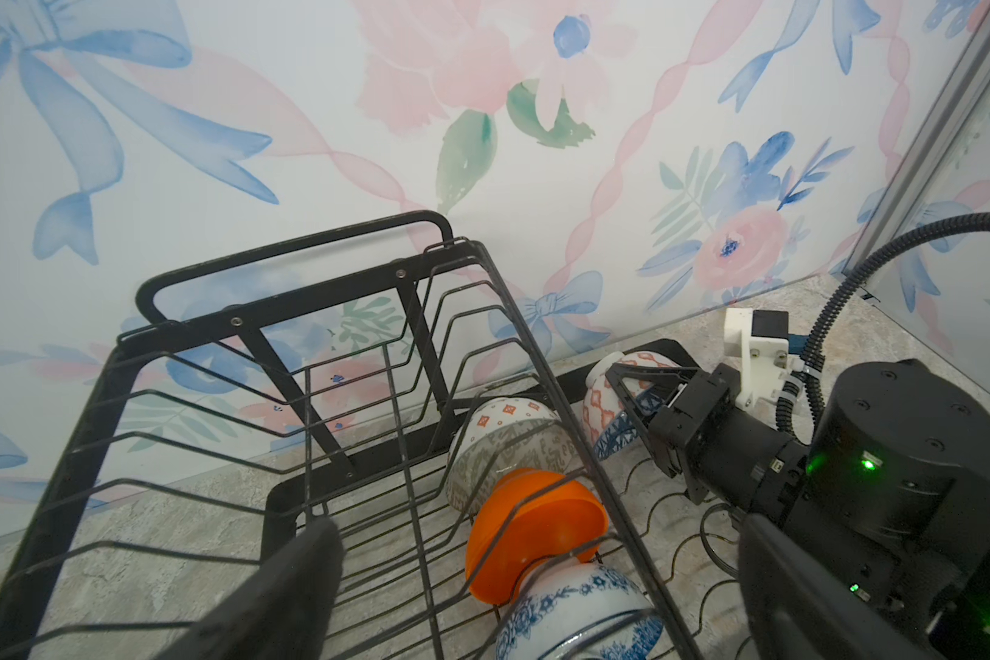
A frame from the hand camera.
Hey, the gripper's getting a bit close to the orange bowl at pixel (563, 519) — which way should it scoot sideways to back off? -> left
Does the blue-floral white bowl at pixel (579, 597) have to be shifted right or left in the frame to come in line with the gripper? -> left
